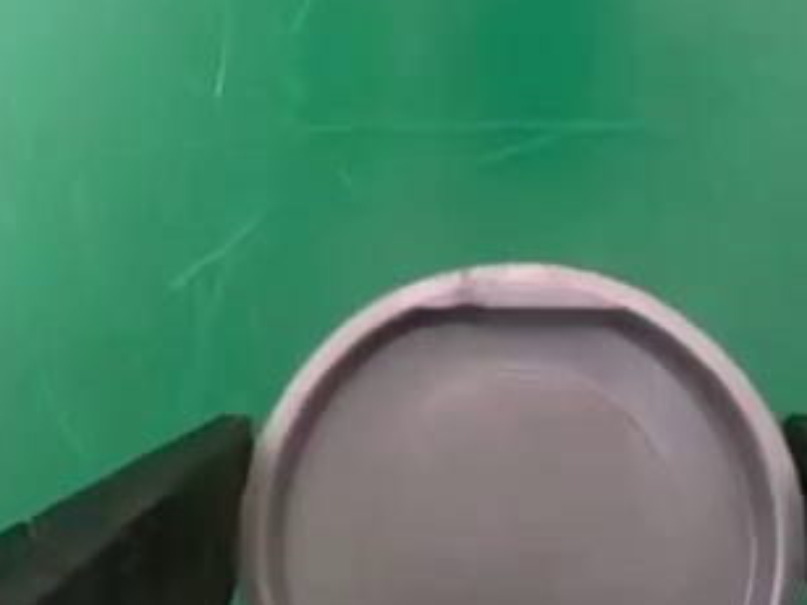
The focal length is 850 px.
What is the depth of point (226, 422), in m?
0.102
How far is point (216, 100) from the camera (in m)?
0.172
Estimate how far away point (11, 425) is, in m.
0.158
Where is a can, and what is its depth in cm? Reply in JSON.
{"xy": [525, 535], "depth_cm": 9.6}
